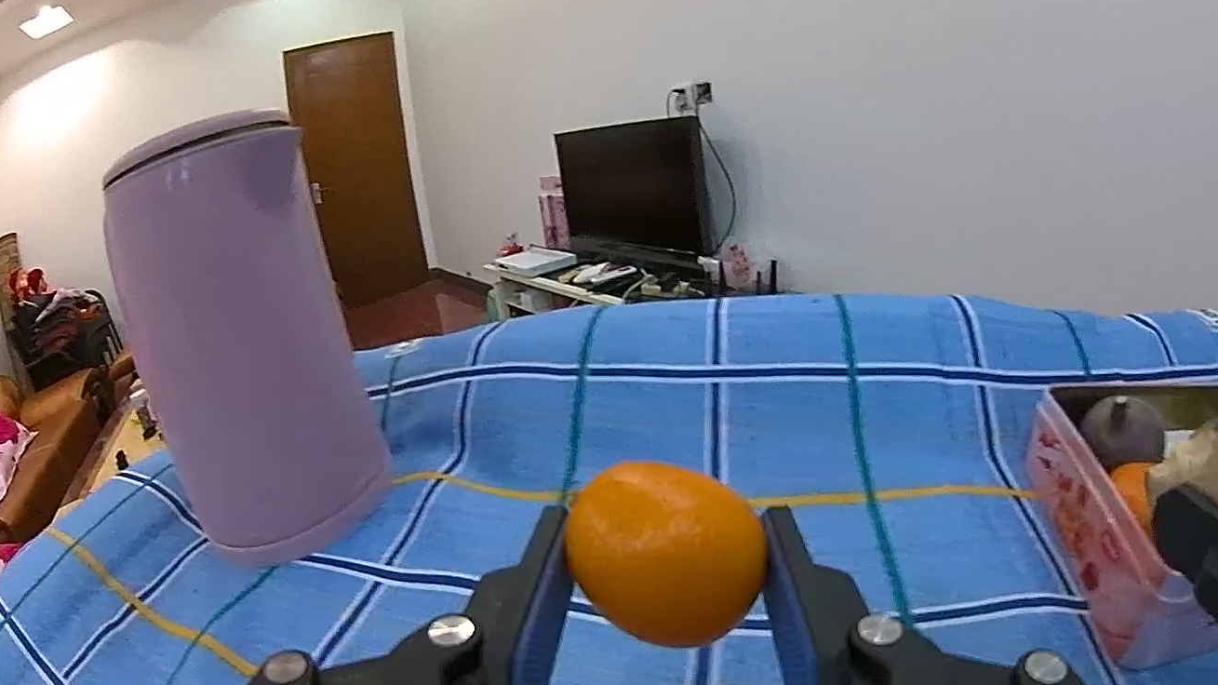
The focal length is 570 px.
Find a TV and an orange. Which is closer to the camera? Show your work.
TV: at (633, 181), depth ~ 186.7 cm
Orange: at (663, 546), depth ~ 9.4 cm
Depths: 9.4 < 186.7
Closer to the camera: orange
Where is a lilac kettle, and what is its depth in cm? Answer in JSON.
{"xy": [229, 307], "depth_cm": 21.0}
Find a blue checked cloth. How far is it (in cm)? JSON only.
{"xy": [648, 382], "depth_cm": 33.0}
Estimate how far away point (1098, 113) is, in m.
0.85
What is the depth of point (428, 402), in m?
0.36
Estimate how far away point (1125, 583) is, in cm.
15.0
